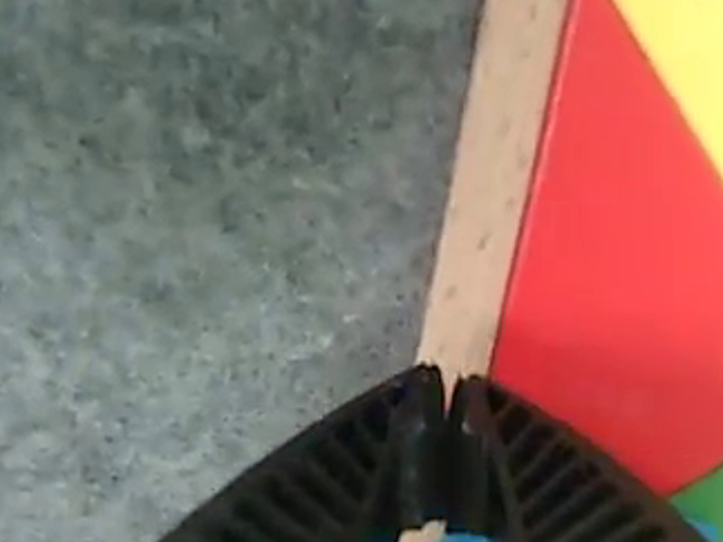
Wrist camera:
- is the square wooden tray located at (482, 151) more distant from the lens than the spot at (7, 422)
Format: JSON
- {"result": false}
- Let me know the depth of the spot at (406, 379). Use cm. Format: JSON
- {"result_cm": 12.5}
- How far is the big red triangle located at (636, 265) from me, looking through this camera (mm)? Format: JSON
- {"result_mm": 138}
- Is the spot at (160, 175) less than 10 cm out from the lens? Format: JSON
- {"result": false}
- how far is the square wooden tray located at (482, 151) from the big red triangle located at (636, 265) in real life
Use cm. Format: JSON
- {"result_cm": 2.7}
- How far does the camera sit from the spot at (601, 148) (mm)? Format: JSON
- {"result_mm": 133}
